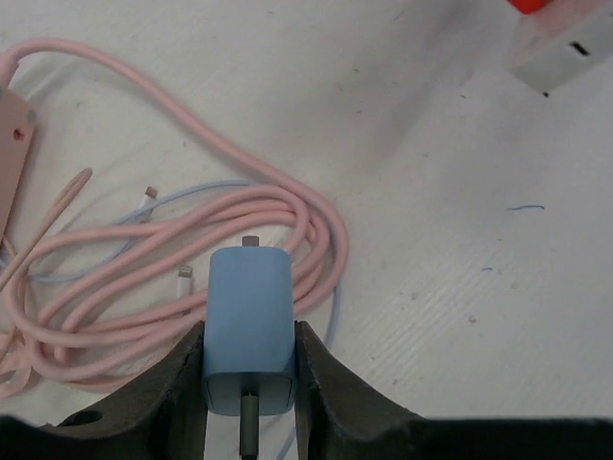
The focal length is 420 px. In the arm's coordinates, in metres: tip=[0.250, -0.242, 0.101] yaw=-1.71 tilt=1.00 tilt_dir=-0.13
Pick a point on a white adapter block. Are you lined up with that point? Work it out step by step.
White adapter block: pixel (562, 40)
Spot straight below the gripper: (255, 328)
Error right in the picture: about 0.099 m
Error up in the picture: about 0.091 m
Picture right, in the arm's axes = (cos(yaw), sin(yaw)) = (cos(-1.71), sin(-1.71)) = (-0.139, -0.990)
Picture up, in the arm's axes = (-sin(yaw), cos(yaw)) = (0.990, -0.139)
Move = error right * picture right + error up * picture up = 0.099 * (-0.139, -0.990) + 0.091 * (0.990, -0.139) = (0.076, -0.111) m
New position = tip + move = (0.250, -0.242) + (0.076, -0.111) = (0.326, -0.353) m
Length of the move = sqrt(0.076^2 + (-0.111)^2) = 0.135 m
Lined up (within 0.02 m)? 0.135 >= 0.02, so no
